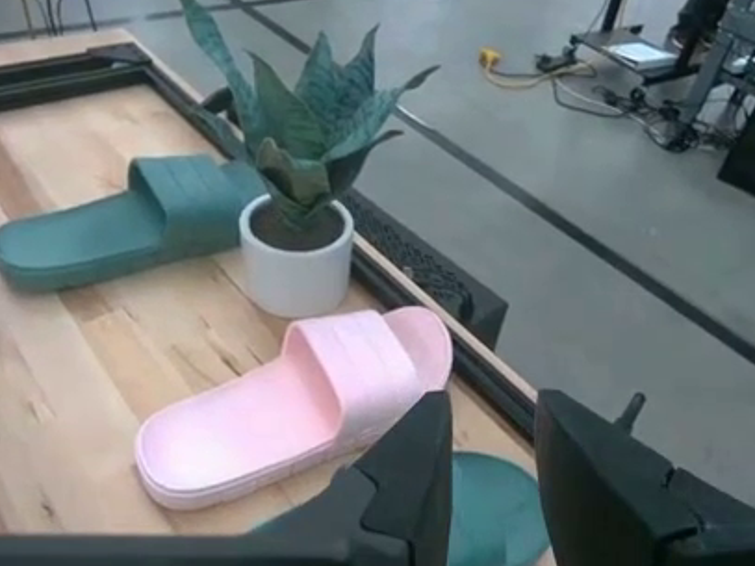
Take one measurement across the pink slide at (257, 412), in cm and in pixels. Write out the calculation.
True size: about 24.1 cm
Edge pixels: (138, 461), (448, 336)
Size in the image = sqrt((448 - 138)^2 + (461 - 336)^2) = 334 px
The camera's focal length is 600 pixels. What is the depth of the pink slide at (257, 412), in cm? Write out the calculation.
Distance from the camera = focal length * true size / size in the image = 600 * 24.1 / 334 = 43.3 cm
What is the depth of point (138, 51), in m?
0.801
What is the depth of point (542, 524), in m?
0.407
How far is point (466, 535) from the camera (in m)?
0.362
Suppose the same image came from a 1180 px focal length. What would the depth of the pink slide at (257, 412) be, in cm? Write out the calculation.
Distance from the camera = focal length * true size / size in the image = 1180 * 24.1 / 334 = 85.1 cm
